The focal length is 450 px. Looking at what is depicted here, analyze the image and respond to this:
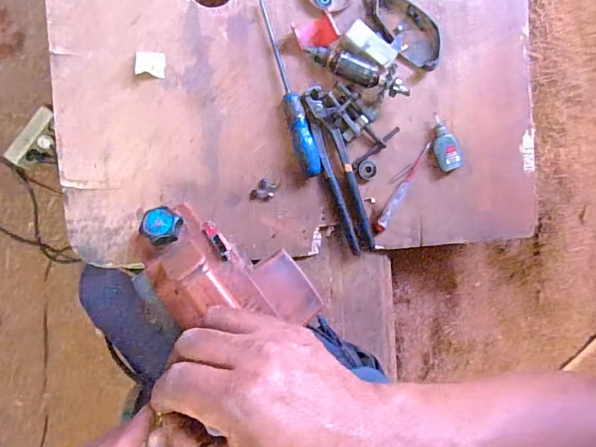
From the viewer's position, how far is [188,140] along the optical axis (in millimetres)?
572

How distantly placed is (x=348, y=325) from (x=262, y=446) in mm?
399

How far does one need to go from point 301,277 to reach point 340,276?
0.170m

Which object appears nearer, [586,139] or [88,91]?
[88,91]

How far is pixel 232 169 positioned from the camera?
58.4 centimetres

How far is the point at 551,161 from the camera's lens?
2.301 feet

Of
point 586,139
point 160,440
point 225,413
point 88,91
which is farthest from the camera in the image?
point 586,139

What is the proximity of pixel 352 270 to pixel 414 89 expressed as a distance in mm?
265

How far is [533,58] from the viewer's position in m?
0.646

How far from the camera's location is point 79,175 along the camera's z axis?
0.547 m

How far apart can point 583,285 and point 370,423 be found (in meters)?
0.670

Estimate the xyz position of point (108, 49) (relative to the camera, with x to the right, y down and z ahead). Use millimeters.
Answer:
(-223, -206, 548)

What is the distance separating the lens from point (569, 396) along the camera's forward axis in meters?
0.307

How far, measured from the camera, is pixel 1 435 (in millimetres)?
1235

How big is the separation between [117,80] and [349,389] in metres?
0.466

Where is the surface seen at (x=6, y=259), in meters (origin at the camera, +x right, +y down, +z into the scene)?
(-0.747, 0.094, 1.214)

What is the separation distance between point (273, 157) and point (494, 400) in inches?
15.55

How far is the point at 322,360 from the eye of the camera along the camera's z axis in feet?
0.857

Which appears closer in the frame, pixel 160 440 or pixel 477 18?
pixel 160 440

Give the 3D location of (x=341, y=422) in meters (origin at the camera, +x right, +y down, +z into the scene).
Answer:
(0.023, 0.106, 0.238)

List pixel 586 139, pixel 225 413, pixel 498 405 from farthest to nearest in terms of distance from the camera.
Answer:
pixel 586 139
pixel 498 405
pixel 225 413

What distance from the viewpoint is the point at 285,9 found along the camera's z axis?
585mm
